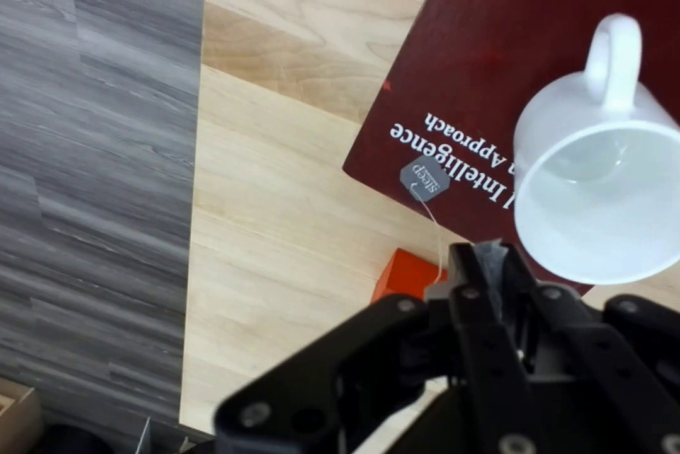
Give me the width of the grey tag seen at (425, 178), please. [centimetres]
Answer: 2.6 centimetres
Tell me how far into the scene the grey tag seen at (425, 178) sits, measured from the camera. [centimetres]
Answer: 29.9 centimetres
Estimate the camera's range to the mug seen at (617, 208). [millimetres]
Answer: 243 millimetres
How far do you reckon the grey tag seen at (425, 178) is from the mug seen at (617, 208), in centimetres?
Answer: 11.5 centimetres
